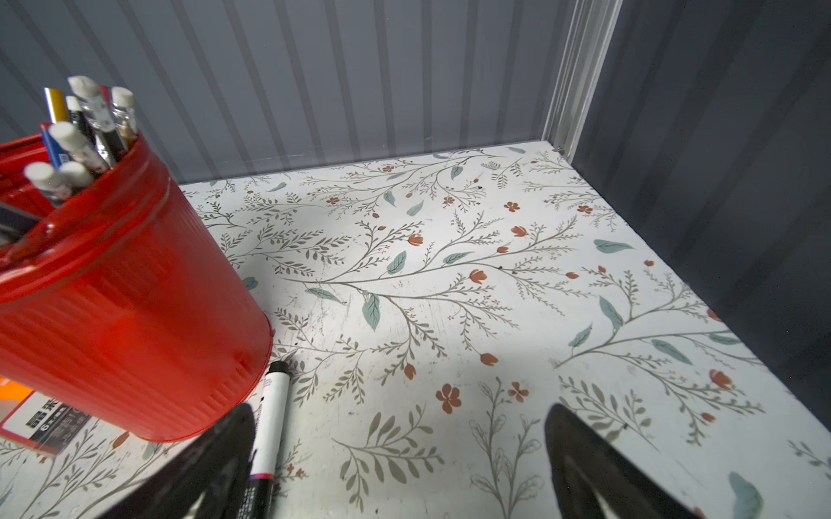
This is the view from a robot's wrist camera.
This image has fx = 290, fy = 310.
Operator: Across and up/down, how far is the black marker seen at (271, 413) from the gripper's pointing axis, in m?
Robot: left by 0.079, then down by 0.079
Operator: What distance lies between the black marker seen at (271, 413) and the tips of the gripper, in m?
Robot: 0.127
